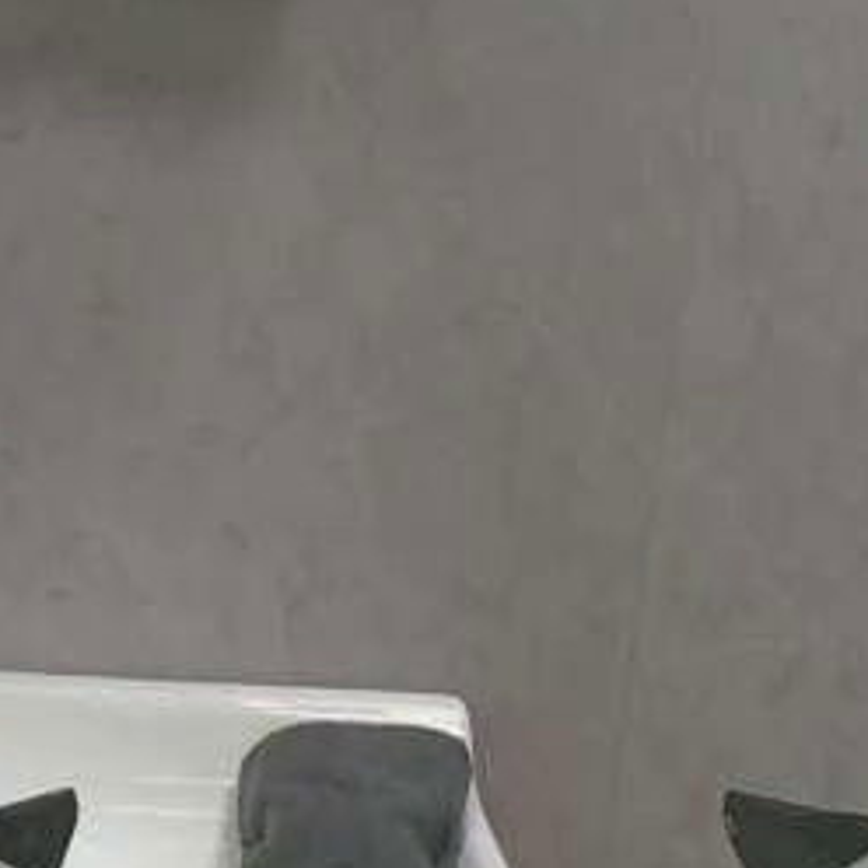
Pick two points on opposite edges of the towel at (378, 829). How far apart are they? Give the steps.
Real size ≈ 8.6 cm
Endpoints: (236, 829), (463, 829)
Apparent size = 463 - 236 = 227 px
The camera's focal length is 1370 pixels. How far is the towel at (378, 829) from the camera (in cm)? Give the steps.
Depth = focal length × real size / apparent size = 1370 × 8.6 / 227 = 51.9 cm
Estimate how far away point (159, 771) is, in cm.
57.5
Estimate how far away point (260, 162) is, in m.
0.563
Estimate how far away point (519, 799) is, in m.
0.632
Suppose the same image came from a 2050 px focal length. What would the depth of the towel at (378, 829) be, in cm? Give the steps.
Depth = focal length × real size / apparent size = 2050 × 8.6 / 227 = 77.7 cm
